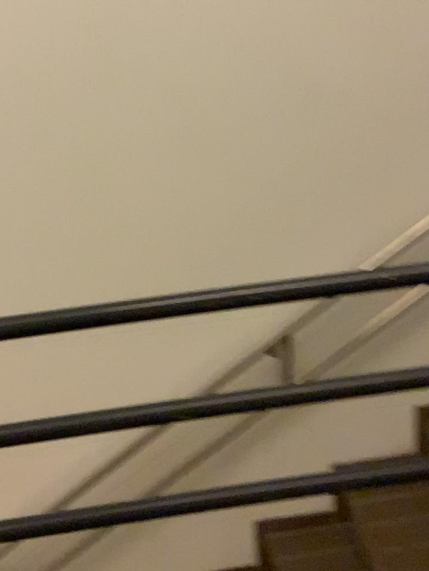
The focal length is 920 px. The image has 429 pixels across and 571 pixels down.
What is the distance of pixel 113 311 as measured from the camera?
4.22ft

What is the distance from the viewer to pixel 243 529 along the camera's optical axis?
3.23 metres

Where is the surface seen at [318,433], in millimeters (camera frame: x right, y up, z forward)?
(348, -496, 3235)

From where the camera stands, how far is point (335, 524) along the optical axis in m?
3.10

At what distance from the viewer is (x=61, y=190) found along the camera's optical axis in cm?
254

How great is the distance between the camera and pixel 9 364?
9.20 ft

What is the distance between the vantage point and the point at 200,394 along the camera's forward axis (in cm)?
217

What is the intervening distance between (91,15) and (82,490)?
1511 millimetres

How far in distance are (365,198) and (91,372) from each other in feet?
3.18

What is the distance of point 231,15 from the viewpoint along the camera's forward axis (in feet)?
7.78

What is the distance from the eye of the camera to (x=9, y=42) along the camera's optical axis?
231cm

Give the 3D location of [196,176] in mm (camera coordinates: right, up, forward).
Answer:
(-51, 305, 2588)

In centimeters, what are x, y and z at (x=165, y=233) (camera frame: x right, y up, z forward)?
(-14, 15, 266)

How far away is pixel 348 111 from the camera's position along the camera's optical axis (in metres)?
2.57
